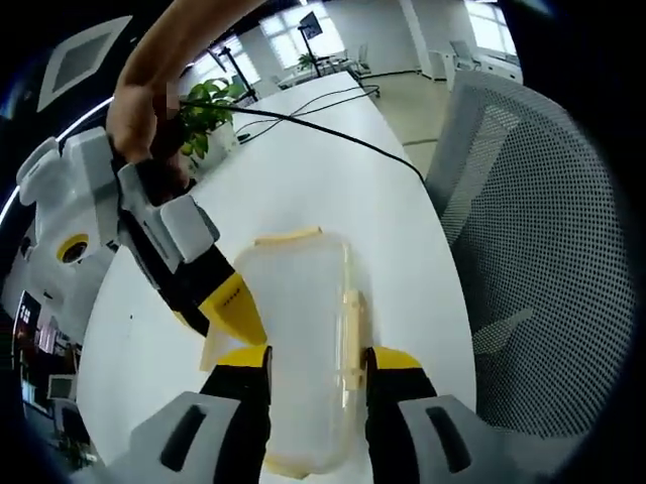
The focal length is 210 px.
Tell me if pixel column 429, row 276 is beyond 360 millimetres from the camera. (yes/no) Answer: no
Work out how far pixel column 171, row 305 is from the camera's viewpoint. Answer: 137 millimetres
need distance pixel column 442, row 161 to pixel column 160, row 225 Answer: 286 millimetres
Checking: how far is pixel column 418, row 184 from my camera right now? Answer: 271 millimetres
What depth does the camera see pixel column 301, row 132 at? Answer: 525 millimetres
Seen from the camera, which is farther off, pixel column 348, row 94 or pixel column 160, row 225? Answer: pixel column 348, row 94
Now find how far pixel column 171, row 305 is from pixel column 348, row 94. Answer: 868 millimetres
